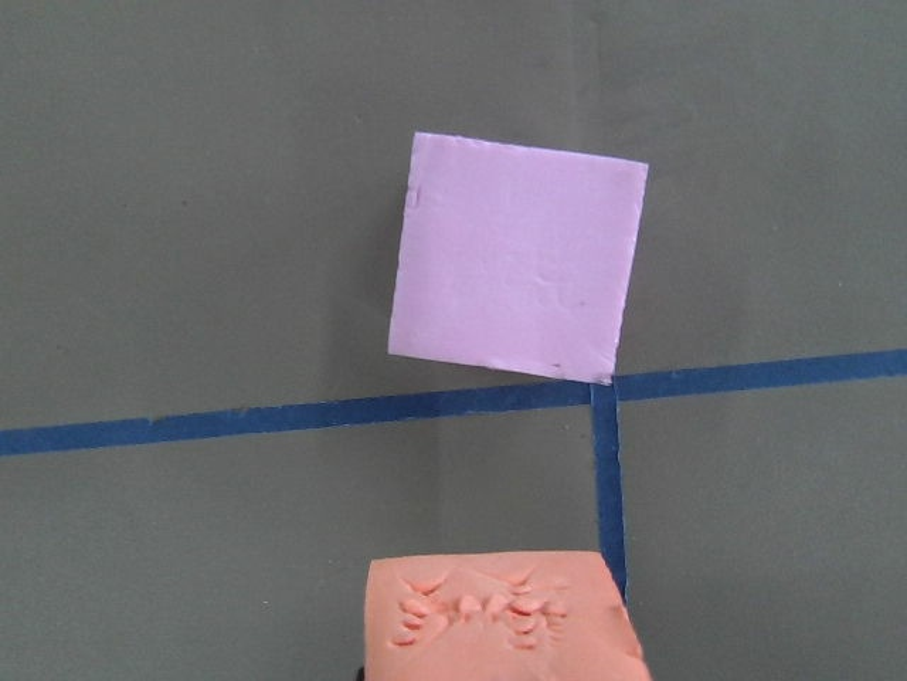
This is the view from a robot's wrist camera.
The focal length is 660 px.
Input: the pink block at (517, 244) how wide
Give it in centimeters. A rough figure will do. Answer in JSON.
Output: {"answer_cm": 6}
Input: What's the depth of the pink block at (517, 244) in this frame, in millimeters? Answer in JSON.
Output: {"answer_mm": 174}
